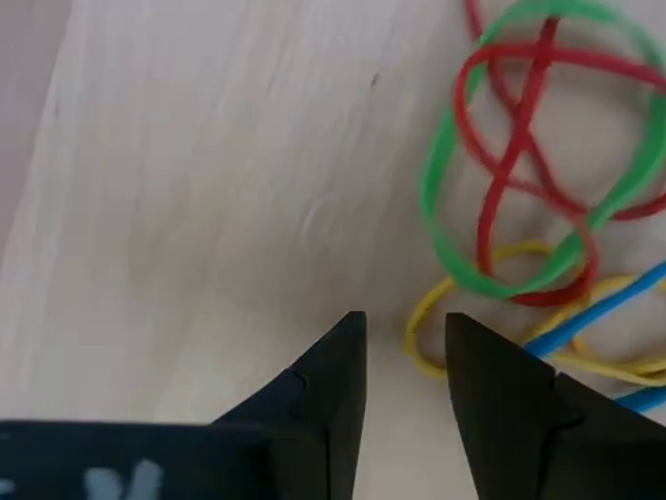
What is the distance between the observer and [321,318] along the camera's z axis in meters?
0.108

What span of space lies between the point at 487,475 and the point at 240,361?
0.061m

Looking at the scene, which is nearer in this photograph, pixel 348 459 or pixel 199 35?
pixel 348 459

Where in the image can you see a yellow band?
[419,331]

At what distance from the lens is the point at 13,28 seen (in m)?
0.101

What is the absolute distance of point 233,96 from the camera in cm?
10.1

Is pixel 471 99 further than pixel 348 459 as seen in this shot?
Yes

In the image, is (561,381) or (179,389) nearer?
(561,381)

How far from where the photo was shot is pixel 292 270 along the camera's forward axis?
0.106 metres

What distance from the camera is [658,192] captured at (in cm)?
10.0

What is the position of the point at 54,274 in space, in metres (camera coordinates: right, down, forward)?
(-0.066, 0.006, 0.109)

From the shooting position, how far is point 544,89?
0.098 m

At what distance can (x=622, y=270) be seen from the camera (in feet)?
0.339

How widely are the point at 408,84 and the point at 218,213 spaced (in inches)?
2.04

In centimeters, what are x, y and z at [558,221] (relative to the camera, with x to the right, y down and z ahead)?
(5.2, -0.7, 10.2)

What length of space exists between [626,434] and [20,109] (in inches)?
5.10

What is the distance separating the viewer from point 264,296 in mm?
108

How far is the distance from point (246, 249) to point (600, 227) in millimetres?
83
